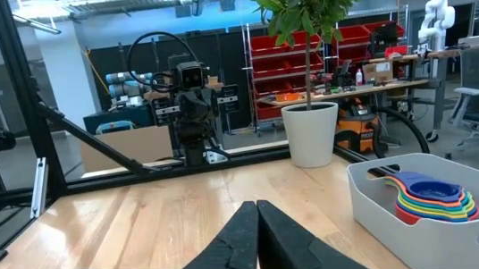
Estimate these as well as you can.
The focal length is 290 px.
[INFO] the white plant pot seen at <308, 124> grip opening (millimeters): 107
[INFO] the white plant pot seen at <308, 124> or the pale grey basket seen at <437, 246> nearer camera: pale grey basket
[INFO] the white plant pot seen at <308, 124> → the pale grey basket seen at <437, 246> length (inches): 15.4
